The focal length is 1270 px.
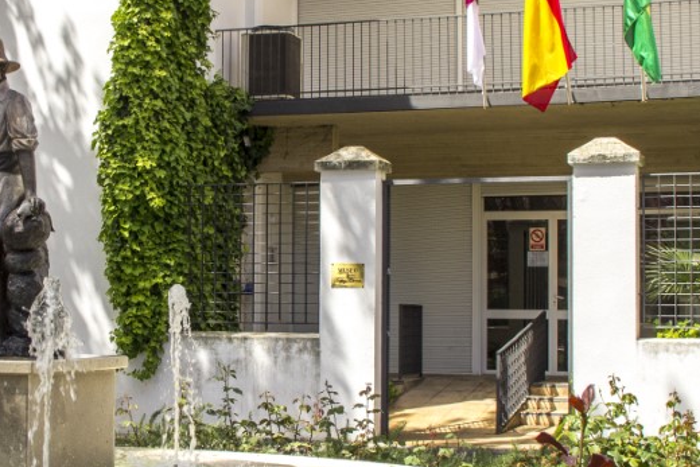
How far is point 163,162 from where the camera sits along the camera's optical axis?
1399 centimetres

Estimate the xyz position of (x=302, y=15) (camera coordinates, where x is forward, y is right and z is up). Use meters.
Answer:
(19.10, -0.73, 3.29)

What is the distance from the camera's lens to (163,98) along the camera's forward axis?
14.1 metres

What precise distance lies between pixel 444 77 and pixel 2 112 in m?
11.9

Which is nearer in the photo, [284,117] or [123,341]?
[123,341]

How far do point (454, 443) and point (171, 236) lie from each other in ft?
13.5

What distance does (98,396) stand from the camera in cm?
655

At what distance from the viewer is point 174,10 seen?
563 inches

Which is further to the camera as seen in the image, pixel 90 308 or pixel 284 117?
pixel 284 117

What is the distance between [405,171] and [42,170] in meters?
7.11

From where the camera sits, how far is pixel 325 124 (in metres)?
17.3

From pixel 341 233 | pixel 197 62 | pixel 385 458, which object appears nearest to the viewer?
pixel 385 458

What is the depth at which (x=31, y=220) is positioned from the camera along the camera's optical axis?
669cm

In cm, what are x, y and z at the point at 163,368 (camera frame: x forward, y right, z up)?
(1368, -203, -147)

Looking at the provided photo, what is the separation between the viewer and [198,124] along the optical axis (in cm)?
1475

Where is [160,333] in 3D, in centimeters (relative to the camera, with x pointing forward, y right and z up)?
(1366, -206, -109)

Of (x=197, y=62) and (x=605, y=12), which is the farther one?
(x=605, y=12)

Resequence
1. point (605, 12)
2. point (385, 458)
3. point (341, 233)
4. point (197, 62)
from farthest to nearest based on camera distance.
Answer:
1. point (605, 12)
2. point (197, 62)
3. point (341, 233)
4. point (385, 458)

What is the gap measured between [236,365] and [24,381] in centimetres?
728

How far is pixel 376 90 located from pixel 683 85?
4464 mm

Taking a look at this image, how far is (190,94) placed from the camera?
47.8 ft

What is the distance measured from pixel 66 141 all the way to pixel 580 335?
613 centimetres

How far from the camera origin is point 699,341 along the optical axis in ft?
39.7
